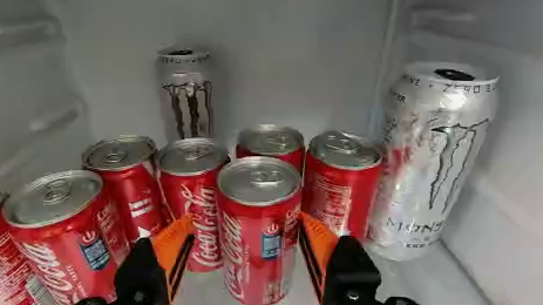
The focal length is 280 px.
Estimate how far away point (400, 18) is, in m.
0.303
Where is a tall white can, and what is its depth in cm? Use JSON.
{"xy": [434, 157], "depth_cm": 18.9}
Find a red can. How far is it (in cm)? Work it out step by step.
Position in the image: (258, 251)
Opposite edges: (222, 231), (296, 231)
Apparent span = 296 - 222 = 74 px
Physical span ≈ 4.7 cm
Depth = focal length × physical span / apparent span = 280 × 4.7 / 74 = 17.8 cm
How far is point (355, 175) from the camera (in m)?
0.197
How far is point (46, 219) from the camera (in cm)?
15.2
